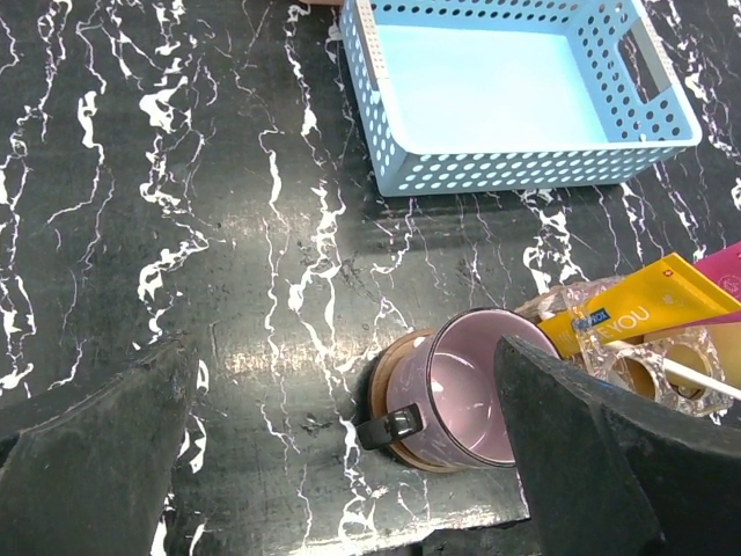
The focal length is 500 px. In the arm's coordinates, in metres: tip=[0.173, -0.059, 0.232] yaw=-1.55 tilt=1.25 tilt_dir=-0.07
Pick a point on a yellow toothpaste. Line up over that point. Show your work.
Yellow toothpaste: pixel (645, 304)
Where the gripper would land: (268, 418)
Gap right in the picture ≈ 0.191 m
Gap up in the picture ≈ 0.051 m
Picture right, in the arm's axes = (cos(yaw), sin(yaw)) = (cos(-1.55), sin(-1.55)) = (0.021, -1.000)
Picture up, in the arm's axes = (-sin(yaw), cos(yaw)) = (1.000, 0.021)
Move = gap right * picture right + gap up * picture up = 0.191 * (0.021, -1.000) + 0.051 * (1.000, 0.021) = (0.055, -0.190) m
Goal = tip + move = (0.173, -0.059) + (0.055, -0.190) = (0.228, -0.249) m
Distance to move = sqrt(0.055^2 + (-0.190)^2) = 0.198 m
Lined up already (within 0.02 m)? 0.198 >= 0.02, so no
